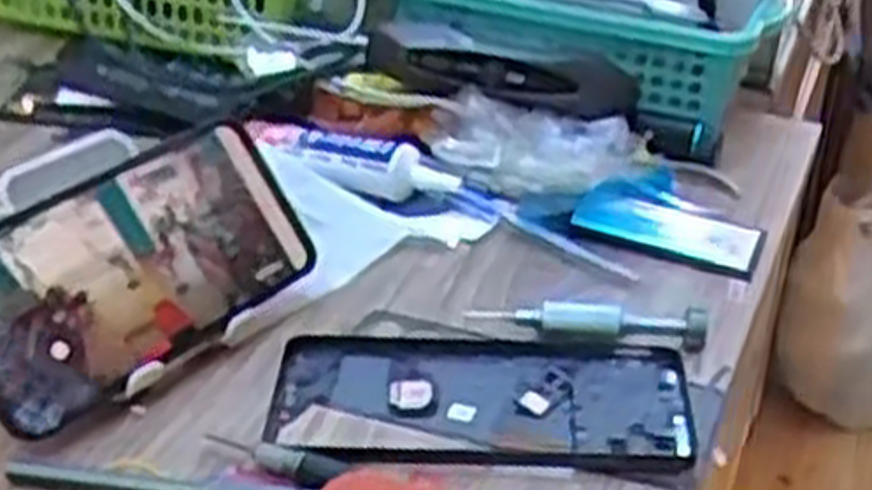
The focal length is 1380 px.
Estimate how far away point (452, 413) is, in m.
0.56
